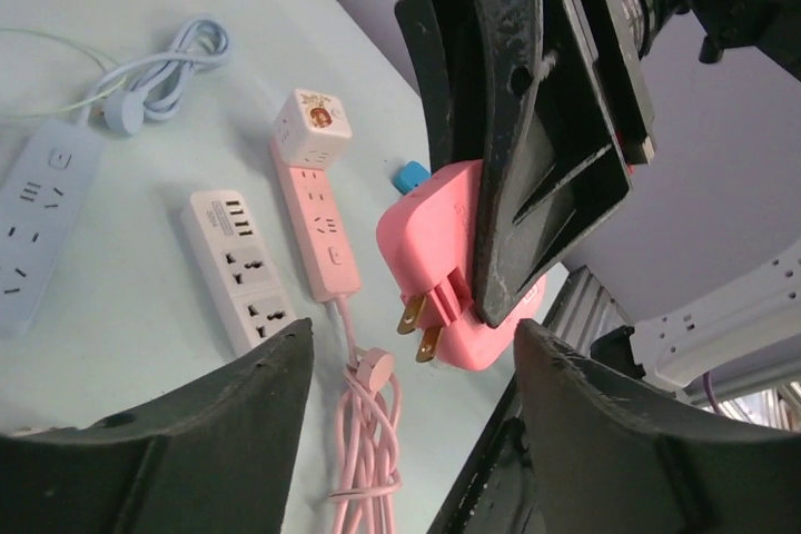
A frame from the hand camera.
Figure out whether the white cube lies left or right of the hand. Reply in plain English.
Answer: Left, no doubt.
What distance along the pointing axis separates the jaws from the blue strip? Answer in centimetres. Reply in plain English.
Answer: 13.5 cm along the approach axis.
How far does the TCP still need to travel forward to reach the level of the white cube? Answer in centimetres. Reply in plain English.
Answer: Still 32.0 cm.
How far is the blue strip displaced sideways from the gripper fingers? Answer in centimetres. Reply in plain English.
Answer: Something like 26.7 cm to the left.
